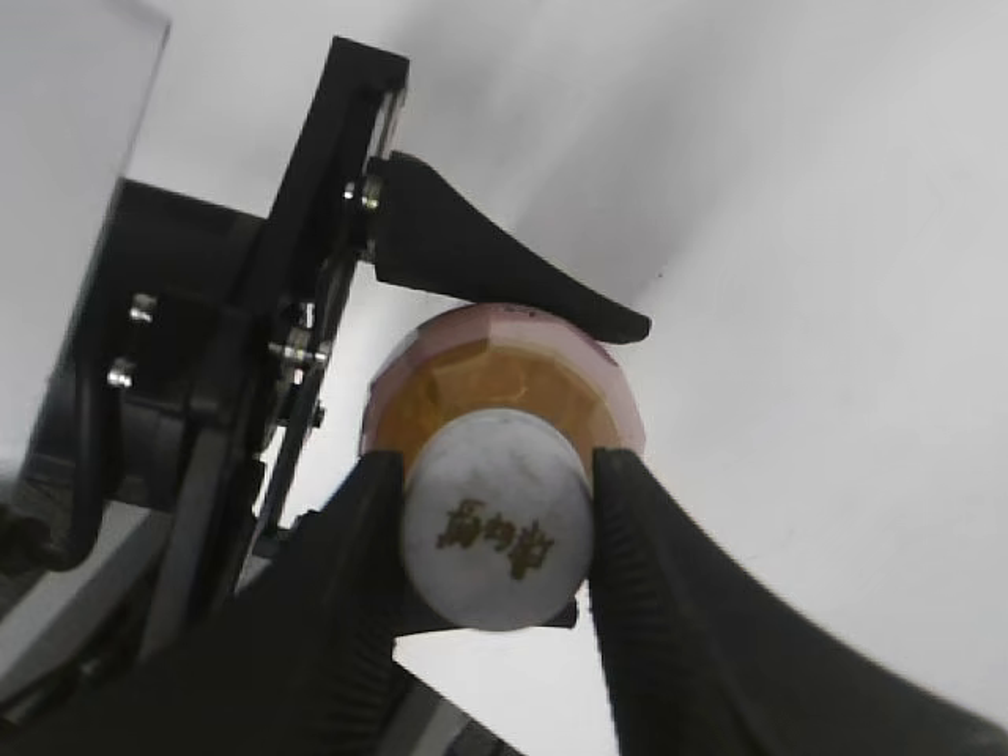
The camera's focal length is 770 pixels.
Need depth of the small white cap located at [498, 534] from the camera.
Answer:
10.8 centimetres
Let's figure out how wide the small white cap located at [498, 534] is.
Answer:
2.7 centimetres
